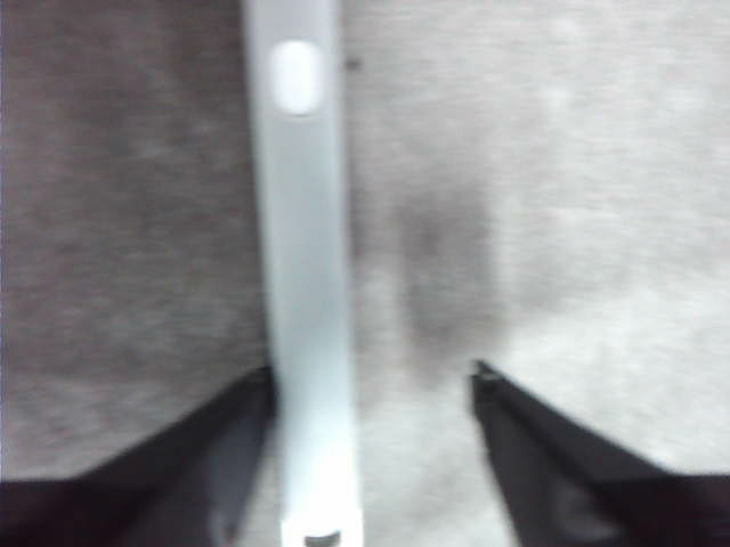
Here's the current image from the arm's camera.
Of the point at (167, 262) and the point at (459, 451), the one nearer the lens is the point at (167, 262).
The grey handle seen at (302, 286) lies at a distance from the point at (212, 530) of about 5.3 cm.
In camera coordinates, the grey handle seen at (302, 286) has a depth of 12.1 cm.
